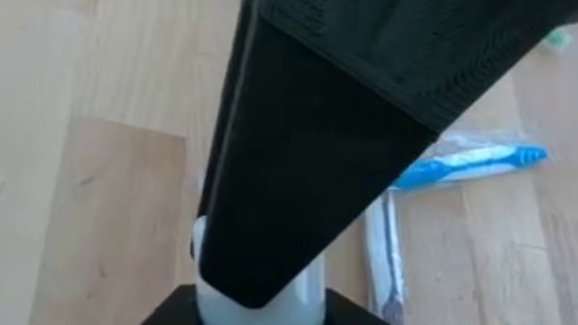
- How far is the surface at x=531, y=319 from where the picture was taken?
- 0.252 m
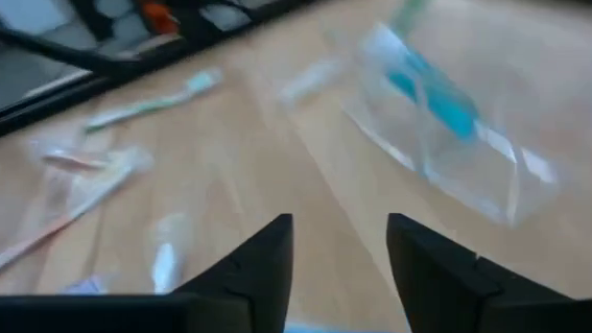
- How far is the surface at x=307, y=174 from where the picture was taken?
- 0.262 m
